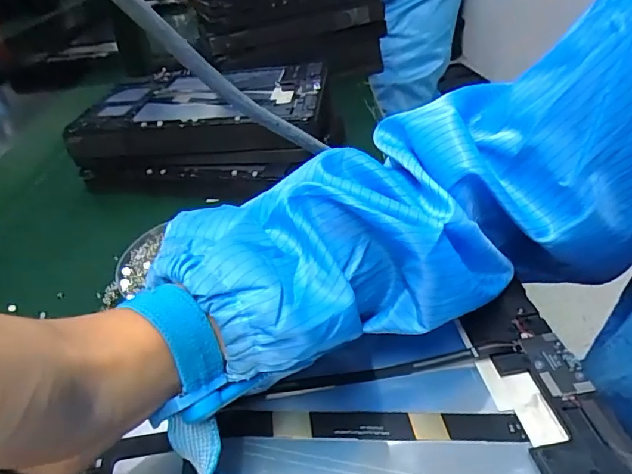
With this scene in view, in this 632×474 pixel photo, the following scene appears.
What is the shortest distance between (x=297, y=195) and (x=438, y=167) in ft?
0.266

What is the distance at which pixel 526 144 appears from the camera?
0.241 meters

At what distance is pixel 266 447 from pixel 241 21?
0.539 m

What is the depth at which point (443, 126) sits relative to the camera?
0.831 ft

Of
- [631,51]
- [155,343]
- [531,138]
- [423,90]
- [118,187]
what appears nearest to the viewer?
[155,343]

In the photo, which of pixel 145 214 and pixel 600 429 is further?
pixel 145 214

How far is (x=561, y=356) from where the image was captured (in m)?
0.240

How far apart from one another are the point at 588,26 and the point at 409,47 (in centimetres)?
94.7

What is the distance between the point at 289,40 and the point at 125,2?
1.603ft

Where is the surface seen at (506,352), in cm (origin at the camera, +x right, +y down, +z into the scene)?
(9.8, 6.0, 24.5)

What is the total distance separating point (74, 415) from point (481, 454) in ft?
0.538

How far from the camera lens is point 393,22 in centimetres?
108.5

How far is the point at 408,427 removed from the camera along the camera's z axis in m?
0.221

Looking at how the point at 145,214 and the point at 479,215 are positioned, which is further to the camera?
the point at 145,214

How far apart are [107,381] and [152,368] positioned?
18 mm

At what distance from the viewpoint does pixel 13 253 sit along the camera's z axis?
0.456 metres

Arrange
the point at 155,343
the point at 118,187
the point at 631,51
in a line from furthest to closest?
1. the point at 118,187
2. the point at 631,51
3. the point at 155,343

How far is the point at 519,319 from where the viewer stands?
0.865 feet

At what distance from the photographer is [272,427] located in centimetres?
22.8

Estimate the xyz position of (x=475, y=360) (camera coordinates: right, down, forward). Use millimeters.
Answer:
(82, 63, 245)

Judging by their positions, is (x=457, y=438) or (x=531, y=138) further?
(x=531, y=138)

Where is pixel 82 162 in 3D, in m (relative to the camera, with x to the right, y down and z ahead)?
(-0.231, -0.073, 0.472)

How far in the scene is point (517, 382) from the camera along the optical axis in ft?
0.768
